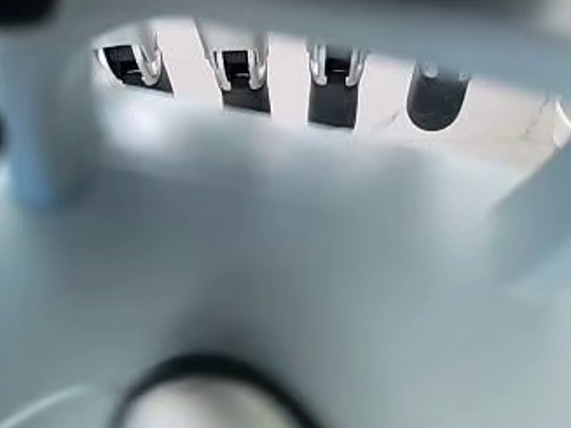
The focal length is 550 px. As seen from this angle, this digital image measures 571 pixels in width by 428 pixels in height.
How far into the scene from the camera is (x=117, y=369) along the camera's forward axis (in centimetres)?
10.1

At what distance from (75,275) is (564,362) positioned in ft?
0.320

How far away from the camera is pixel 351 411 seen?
0.332 ft

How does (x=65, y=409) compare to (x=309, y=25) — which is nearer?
(x=309, y=25)

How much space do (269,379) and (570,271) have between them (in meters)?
0.065

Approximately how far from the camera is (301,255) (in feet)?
0.358

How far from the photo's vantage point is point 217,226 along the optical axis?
10.9cm

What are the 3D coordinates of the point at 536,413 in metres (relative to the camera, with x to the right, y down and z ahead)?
(0.047, 0.037, 0.109)

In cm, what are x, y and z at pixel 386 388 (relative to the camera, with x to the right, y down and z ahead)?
(1.8, 3.2, 10.4)

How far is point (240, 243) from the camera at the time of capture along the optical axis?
0.109 metres

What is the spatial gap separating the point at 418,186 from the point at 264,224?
0.114 feet

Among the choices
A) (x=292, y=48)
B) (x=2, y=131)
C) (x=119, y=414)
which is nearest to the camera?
(x=2, y=131)

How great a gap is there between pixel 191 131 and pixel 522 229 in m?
0.071

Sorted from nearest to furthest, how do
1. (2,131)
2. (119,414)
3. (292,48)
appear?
(2,131)
(119,414)
(292,48)

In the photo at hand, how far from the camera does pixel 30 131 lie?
0.091 meters

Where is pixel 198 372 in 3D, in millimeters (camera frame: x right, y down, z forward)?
(-16, 28, 100)

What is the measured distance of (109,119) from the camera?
0.370 ft

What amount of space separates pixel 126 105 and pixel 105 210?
23mm

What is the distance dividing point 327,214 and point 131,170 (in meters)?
0.041

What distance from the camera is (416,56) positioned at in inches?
2.69

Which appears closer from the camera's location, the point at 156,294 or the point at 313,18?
the point at 313,18

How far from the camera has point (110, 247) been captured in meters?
0.107
